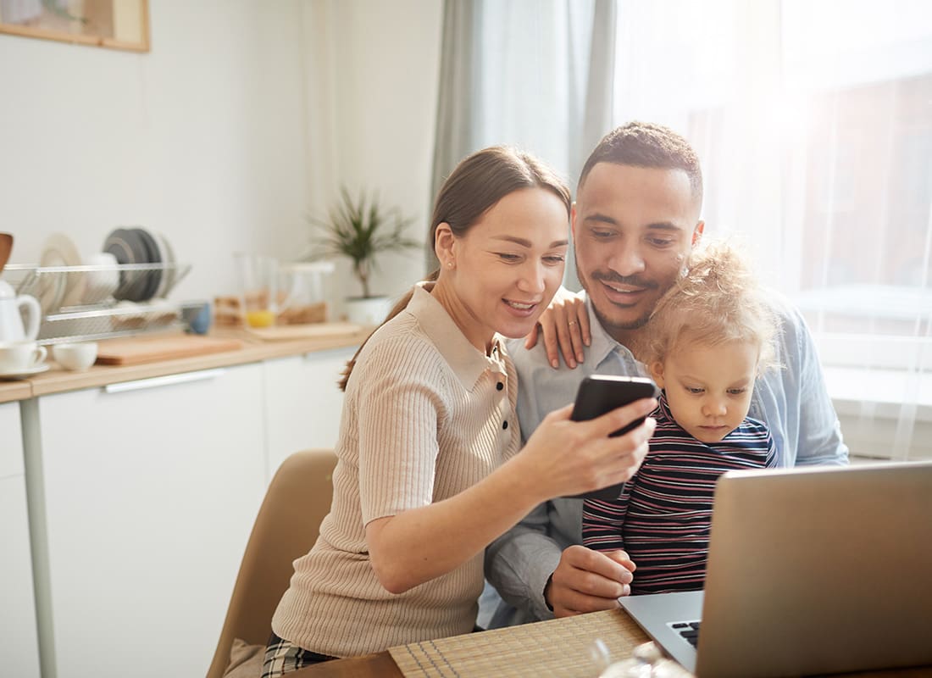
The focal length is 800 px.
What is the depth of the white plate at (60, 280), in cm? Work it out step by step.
Edges: (55, 233), (59, 310)
True size ≈ 20.8 cm
Size in pixels = √((59 − 55)² + (310 − 233)²) = 77 px
Distance = focal length × true size ÷ size in pixels = 800 × 20.8 ÷ 77 = 216.1 cm
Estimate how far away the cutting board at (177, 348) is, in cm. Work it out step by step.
Edges: (97, 354), (241, 343)
True size ≈ 39.1 cm
Size in pixels = √((241 − 97)² + (354 − 343)²) = 144 px
Distance = focal length × true size ÷ size in pixels = 800 × 39.1 ÷ 144 = 217.2 cm
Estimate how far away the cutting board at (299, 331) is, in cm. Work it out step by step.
Edges: (250, 335), (364, 328)
True size ≈ 36.3 cm
Size in pixels = √((364 − 250)² + (335 − 328)²) = 114 px
Distance = focal length × true size ÷ size in pixels = 800 × 36.3 ÷ 114 = 254.7 cm
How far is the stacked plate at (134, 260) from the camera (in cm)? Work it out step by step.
Edges: (139, 227), (139, 303)
True size ≈ 22.5 cm
Size in pixels = 303 − 227 = 76 px
Distance = focal length × true size ÷ size in pixels = 800 × 22.5 ÷ 76 = 236.8 cm
